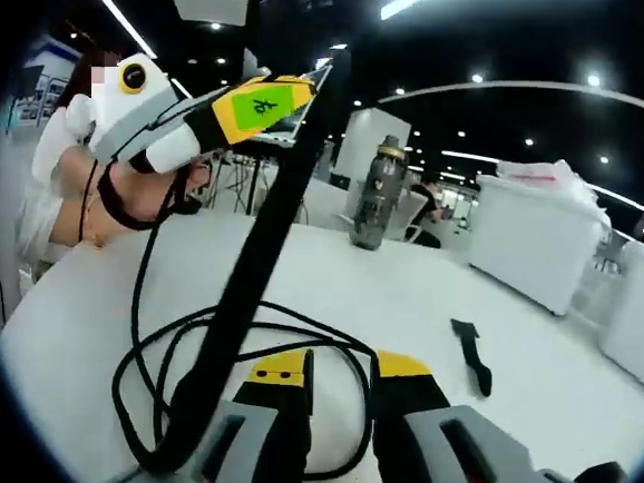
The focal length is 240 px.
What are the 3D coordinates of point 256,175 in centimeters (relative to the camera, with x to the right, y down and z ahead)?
(-47.0, -46.7, 158.9)

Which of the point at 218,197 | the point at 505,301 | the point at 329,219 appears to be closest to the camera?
the point at 505,301

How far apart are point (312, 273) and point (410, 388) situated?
0.246 metres

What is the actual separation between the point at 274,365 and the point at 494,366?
233mm

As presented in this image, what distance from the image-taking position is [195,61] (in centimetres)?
336.8

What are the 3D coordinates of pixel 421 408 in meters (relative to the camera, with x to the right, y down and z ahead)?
(0.031, 0.055, 0.057)

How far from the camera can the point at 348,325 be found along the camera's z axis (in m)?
0.215

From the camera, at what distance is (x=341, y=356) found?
170mm

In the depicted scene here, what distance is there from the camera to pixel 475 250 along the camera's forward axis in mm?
598

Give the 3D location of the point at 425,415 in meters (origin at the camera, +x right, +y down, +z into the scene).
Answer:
(0.029, 0.052, 0.050)

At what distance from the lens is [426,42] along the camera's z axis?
2.011 metres

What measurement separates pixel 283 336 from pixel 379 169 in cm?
39.2

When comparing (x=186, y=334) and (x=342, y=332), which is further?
(x=342, y=332)

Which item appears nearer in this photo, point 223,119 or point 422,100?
point 223,119

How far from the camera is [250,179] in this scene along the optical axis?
1.750 m

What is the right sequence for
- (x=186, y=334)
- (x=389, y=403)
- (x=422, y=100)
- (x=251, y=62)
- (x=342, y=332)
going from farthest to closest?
(x=422, y=100)
(x=251, y=62)
(x=342, y=332)
(x=186, y=334)
(x=389, y=403)

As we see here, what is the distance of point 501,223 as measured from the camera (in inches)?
19.98

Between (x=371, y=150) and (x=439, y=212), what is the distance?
242.4 cm

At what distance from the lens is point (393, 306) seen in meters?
0.275

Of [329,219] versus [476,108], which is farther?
[476,108]

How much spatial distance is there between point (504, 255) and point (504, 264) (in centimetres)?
2.5

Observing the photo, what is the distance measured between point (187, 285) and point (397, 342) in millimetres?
208

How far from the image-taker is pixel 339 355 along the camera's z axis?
0.171m
